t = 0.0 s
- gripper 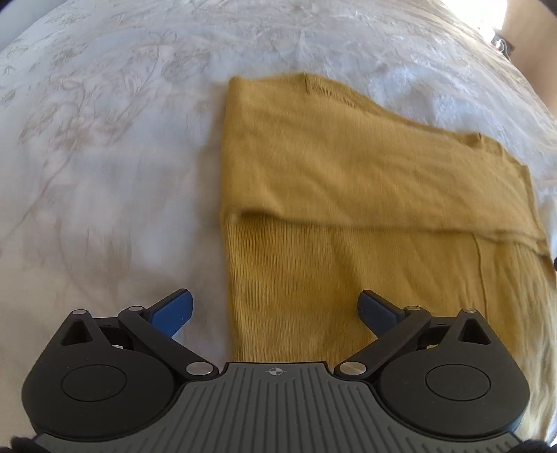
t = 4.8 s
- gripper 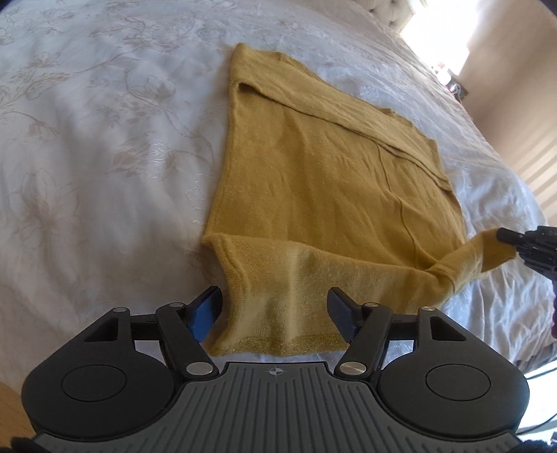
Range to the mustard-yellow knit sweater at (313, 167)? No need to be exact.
243mm

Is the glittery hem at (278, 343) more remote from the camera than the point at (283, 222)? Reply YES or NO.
NO

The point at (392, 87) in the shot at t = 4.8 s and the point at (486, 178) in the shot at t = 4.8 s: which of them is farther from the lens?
the point at (392, 87) in the shot at t = 4.8 s

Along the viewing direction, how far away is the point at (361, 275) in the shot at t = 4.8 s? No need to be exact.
170mm

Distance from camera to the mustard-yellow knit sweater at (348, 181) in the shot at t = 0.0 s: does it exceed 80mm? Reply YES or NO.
YES

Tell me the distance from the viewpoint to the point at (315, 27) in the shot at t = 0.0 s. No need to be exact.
292mm

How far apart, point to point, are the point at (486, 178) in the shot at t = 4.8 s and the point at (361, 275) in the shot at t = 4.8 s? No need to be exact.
556mm

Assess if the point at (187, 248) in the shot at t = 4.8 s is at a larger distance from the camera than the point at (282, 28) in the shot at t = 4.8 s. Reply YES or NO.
NO

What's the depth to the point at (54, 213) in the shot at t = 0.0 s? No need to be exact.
141mm

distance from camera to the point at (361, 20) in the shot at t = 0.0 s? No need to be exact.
354mm

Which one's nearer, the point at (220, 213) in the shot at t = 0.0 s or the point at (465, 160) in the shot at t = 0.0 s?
the point at (220, 213) in the shot at t = 0.0 s

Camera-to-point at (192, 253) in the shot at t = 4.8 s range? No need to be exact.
161mm

